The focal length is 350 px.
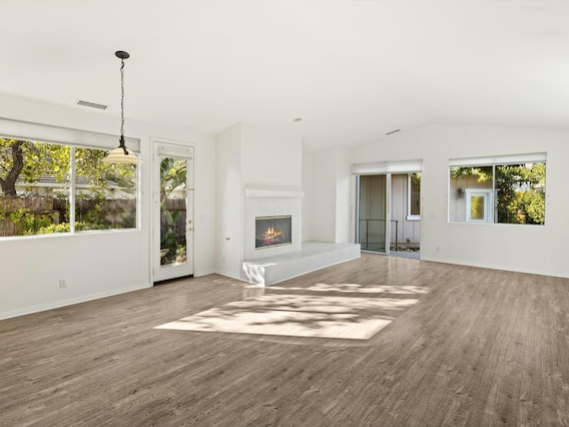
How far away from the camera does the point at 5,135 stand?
431cm

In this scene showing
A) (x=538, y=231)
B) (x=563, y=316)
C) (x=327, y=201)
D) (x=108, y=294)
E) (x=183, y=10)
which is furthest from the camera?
(x=327, y=201)

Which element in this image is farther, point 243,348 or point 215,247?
point 215,247

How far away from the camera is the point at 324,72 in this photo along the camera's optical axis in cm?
482

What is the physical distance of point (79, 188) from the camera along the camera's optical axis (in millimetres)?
5031

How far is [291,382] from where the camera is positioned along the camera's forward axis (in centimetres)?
278

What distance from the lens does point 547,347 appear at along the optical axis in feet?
11.1

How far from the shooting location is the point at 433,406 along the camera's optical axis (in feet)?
7.97

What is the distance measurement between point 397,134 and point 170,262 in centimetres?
615

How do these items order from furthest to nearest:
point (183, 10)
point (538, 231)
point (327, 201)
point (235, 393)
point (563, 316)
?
1. point (327, 201)
2. point (538, 231)
3. point (563, 316)
4. point (183, 10)
5. point (235, 393)

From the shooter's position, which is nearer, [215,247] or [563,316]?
[563,316]

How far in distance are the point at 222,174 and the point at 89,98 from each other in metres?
2.58

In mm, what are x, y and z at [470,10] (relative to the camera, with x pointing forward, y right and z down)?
(2747, 1486, -1620)

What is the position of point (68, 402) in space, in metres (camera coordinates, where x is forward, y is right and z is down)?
(2.53, -1.54, 1.35)

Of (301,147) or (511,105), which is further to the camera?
(301,147)

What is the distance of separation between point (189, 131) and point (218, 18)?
3197 millimetres

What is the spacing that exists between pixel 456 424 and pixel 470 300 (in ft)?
10.5

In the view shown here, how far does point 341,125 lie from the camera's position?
7.37 m

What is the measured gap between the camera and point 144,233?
574 centimetres

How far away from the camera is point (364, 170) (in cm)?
943

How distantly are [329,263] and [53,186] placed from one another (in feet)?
17.1

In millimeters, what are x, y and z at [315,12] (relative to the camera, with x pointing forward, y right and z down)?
(3285, 291, -1898)

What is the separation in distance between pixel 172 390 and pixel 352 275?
4546 mm
